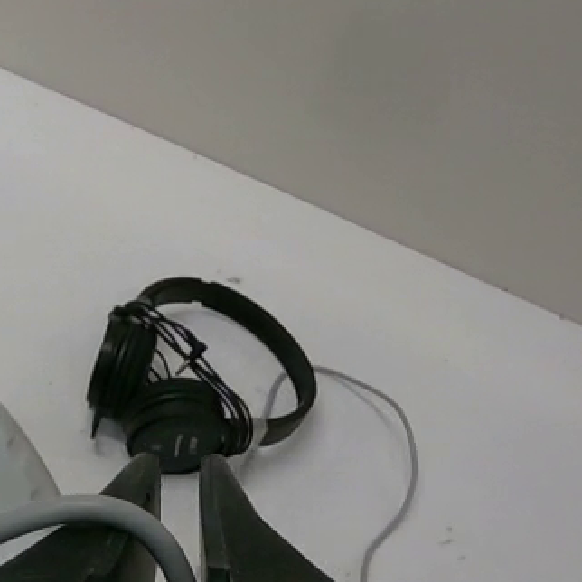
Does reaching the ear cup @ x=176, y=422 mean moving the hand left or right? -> left
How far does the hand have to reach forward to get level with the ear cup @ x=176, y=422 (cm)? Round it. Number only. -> 19
